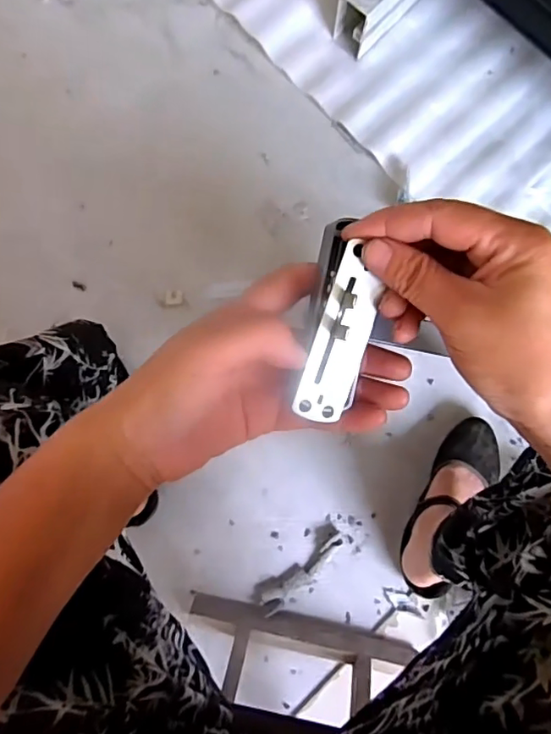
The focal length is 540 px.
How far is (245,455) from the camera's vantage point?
79.9 centimetres

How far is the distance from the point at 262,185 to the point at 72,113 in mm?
319

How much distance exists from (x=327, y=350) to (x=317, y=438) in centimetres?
54.0

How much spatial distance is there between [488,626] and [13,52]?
100.4 cm

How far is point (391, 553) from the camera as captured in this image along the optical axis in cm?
77.9

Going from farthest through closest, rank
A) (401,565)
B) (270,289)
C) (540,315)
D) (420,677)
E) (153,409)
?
(401,565) → (420,677) → (270,289) → (153,409) → (540,315)

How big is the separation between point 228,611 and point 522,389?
0.650 metres

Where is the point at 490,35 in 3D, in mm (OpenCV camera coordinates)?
(366, -563, 869)

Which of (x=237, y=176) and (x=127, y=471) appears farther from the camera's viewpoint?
(x=237, y=176)

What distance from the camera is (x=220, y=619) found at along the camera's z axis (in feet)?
2.457

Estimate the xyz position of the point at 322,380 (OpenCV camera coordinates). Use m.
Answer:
(0.025, 0.006, 0.278)

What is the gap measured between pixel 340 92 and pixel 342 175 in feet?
0.452

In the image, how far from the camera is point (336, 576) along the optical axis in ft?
2.568

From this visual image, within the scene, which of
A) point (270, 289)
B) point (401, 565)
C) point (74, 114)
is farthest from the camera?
point (74, 114)

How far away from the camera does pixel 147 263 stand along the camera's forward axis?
2.778 ft

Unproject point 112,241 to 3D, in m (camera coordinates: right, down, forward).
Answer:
(-0.250, -0.195, 0.836)

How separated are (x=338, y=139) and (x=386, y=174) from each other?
9.6 centimetres

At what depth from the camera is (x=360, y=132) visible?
0.839 m

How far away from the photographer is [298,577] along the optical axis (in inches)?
30.65

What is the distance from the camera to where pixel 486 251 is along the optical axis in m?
0.229

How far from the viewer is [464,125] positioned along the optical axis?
85.1 centimetres

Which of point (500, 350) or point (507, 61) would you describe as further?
point (507, 61)

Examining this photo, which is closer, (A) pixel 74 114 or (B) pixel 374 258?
(B) pixel 374 258
